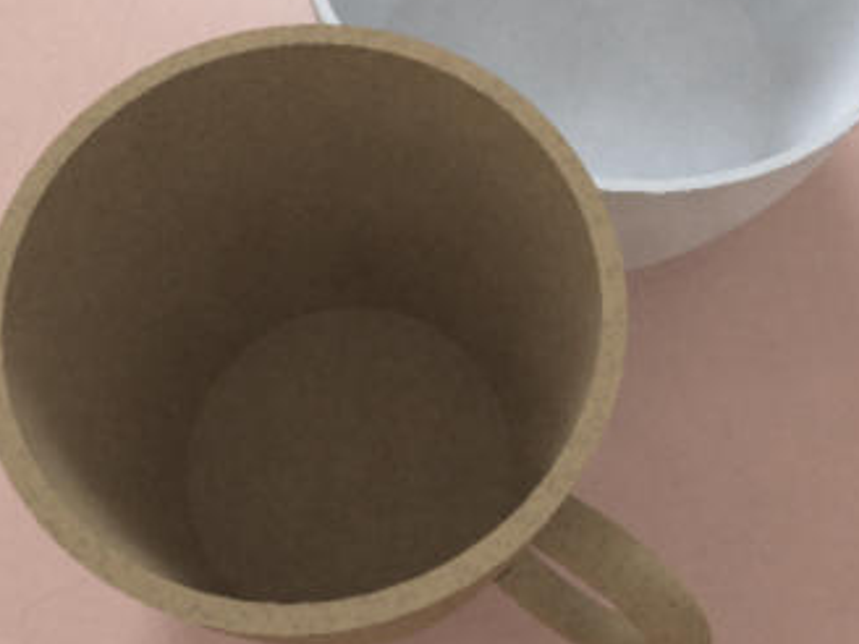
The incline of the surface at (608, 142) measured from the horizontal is 0°.
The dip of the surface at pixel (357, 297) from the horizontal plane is 84°.
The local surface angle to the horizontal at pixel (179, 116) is 89°.
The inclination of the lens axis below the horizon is 71°.
